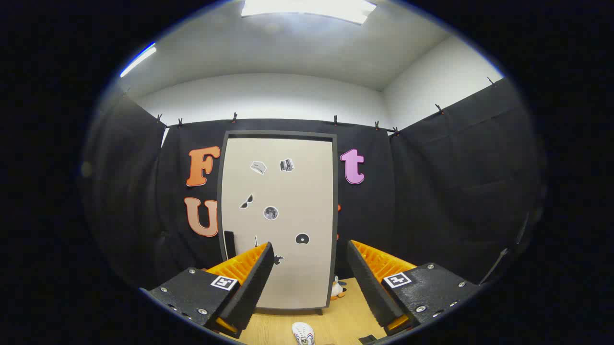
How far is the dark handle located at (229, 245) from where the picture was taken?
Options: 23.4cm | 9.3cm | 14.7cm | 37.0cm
37.0cm
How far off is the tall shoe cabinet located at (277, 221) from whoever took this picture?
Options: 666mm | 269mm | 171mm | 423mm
423mm
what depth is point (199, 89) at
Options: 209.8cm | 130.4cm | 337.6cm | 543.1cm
130.4cm
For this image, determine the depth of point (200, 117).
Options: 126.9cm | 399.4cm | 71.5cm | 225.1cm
126.9cm
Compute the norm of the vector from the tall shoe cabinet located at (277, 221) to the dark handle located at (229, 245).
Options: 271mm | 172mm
172mm
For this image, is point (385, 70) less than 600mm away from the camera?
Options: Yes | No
No
